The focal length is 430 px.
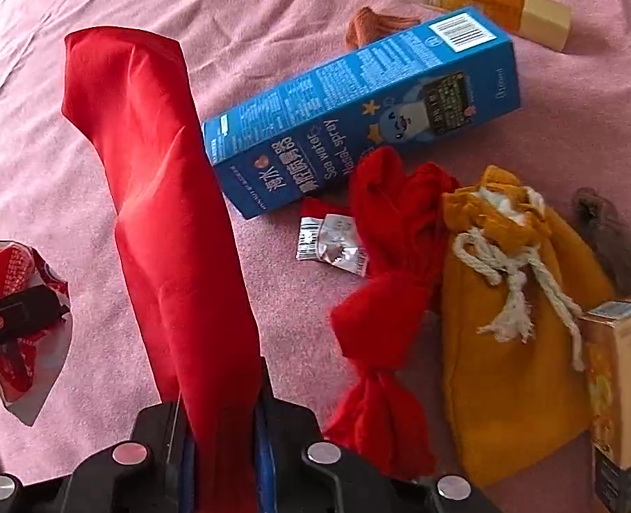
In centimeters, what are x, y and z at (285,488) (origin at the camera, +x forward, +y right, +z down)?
(7.2, -0.4, 4.4)

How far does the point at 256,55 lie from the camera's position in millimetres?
288

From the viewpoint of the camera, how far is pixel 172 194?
0.340ft

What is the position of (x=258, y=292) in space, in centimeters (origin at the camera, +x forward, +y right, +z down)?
(23.6, -3.2, 2.0)

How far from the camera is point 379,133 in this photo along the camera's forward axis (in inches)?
8.24

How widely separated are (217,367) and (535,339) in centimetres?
14.7

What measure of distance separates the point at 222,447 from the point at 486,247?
0.13 meters

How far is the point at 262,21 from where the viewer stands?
30.0cm

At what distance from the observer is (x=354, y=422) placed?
7.44 inches

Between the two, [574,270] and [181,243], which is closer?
[181,243]

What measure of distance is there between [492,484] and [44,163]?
0.40 metres

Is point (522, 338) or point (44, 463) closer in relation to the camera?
point (522, 338)

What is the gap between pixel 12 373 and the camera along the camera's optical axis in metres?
0.13

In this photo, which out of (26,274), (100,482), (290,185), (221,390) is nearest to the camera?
(100,482)

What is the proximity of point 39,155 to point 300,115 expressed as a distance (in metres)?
0.26

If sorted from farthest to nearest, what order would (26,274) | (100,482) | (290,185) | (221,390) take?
(290,185) > (26,274) > (221,390) > (100,482)

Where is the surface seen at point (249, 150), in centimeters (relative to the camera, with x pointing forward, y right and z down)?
(20.4, -3.1, -5.2)

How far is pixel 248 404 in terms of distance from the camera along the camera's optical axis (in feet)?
0.31

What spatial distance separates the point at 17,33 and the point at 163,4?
10.33 inches

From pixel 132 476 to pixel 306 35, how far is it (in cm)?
30.1

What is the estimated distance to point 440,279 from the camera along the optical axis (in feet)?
0.62

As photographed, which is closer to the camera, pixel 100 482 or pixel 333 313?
pixel 100 482

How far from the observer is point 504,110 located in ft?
0.69
